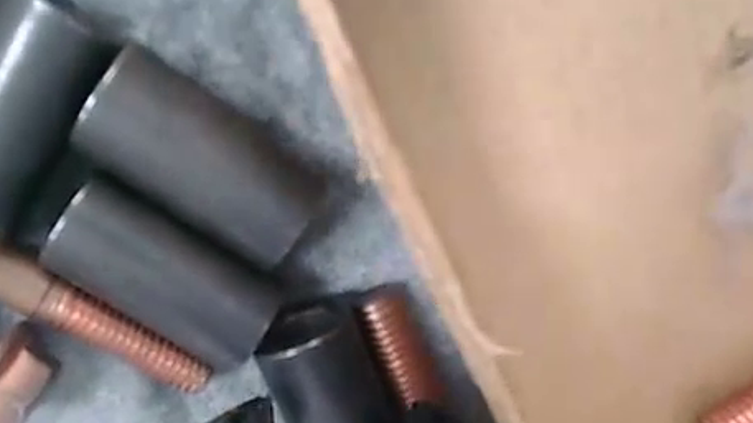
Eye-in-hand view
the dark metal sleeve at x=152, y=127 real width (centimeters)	2.0
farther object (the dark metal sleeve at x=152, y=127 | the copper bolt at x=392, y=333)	copper bolt
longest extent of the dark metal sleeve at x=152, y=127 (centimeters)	3.9
